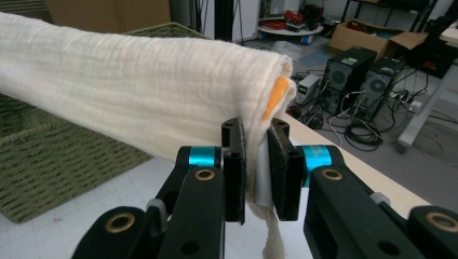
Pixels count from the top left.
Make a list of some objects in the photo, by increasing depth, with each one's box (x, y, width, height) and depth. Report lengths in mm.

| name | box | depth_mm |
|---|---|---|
| green woven basket | [0, 95, 151, 127] | 264 |
| green woven basket | [125, 23, 83, 16] | 547 |
| black cable | [194, 0, 8, 32] | 1166 |
| black computer tower | [354, 57, 51, 65] | 1393 |
| black computer tower | [318, 46, 59, 68] | 1425 |
| black cable | [344, 121, 39, 31] | 1439 |
| black cable | [298, 111, 25, 19] | 1515 |
| cardboard box | [329, 21, 99, 38] | 2005 |

